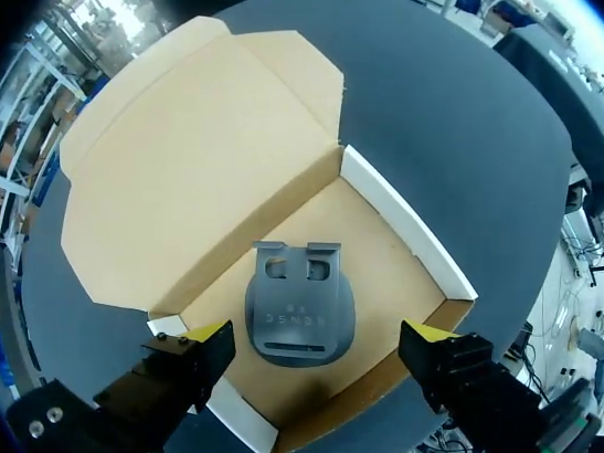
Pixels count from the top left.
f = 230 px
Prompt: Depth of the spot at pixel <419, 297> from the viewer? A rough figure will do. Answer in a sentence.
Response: From the lens, the spot at pixel <419, 297> is about 16 centimeters away.

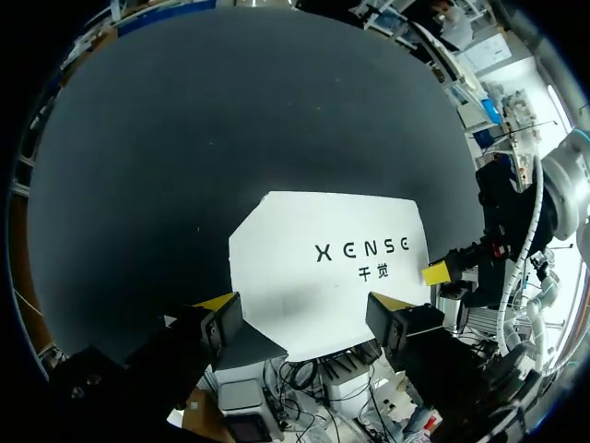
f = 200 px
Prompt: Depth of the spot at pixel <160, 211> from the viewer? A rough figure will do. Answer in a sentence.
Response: From the lens, the spot at pixel <160, 211> is about 17 centimeters away.

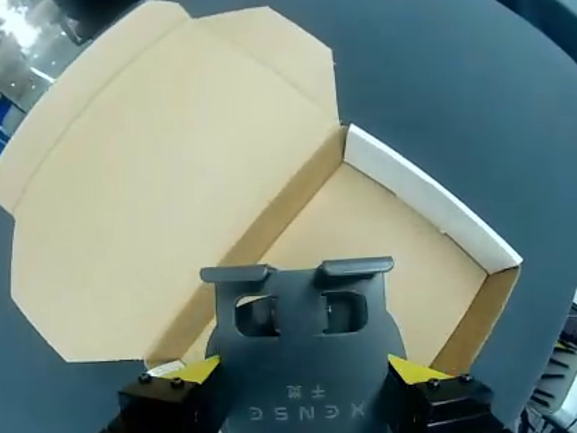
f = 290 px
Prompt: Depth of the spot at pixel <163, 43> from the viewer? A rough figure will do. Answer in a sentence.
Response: From the lens, the spot at pixel <163, 43> is about 17 centimeters away.

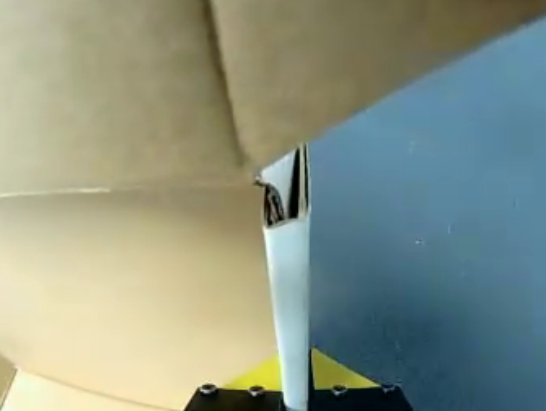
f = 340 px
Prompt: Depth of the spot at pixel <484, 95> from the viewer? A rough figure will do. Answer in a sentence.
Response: From the lens, the spot at pixel <484, 95> is about 22 centimeters away.

